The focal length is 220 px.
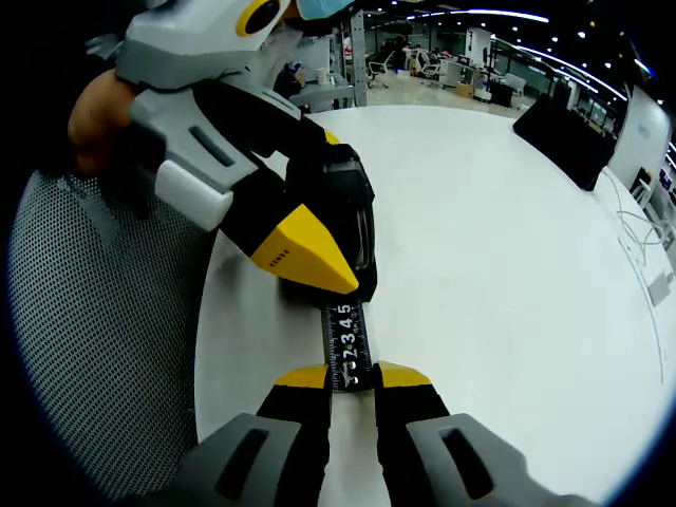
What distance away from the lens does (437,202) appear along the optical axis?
20.5 centimetres

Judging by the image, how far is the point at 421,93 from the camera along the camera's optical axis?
2839 mm

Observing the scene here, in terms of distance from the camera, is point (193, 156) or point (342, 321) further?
point (342, 321)

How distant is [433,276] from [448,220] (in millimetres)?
65

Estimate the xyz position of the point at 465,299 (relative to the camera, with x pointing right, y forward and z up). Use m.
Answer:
(0.086, 0.145, -0.029)

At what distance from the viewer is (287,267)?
9.3 cm

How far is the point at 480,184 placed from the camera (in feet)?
0.726

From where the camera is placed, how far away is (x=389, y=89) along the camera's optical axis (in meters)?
2.969

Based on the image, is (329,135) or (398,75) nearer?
(329,135)

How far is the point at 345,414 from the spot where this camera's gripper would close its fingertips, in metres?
0.034

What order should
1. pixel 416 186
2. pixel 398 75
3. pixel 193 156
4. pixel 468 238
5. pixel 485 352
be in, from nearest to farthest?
pixel 193 156, pixel 485 352, pixel 468 238, pixel 416 186, pixel 398 75

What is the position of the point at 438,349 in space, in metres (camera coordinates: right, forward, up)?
(0.059, 0.128, -0.057)

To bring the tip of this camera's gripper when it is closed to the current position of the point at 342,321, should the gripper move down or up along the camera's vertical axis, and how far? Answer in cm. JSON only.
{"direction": "up", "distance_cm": 2.6}

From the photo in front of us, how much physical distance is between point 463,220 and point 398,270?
0.088 metres

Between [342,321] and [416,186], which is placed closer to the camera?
[342,321]

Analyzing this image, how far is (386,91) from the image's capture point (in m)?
2.865

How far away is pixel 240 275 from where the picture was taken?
0.172 m

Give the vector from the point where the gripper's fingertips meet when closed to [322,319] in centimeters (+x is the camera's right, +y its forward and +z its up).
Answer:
(-1.9, 1.0, 2.5)

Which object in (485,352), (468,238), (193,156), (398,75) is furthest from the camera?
(398,75)

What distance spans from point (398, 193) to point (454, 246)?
0.079 meters

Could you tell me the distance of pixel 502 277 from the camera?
152 mm

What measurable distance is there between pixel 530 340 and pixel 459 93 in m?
4.777

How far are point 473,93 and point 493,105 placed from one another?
454mm

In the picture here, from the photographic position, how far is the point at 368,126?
326mm

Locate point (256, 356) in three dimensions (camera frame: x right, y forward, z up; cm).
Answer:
(-6.1, 13.3, -6.5)

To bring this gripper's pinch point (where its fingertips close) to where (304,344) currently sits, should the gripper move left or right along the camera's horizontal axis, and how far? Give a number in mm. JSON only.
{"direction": "left", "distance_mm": 31}

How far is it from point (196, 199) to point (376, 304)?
0.407 feet
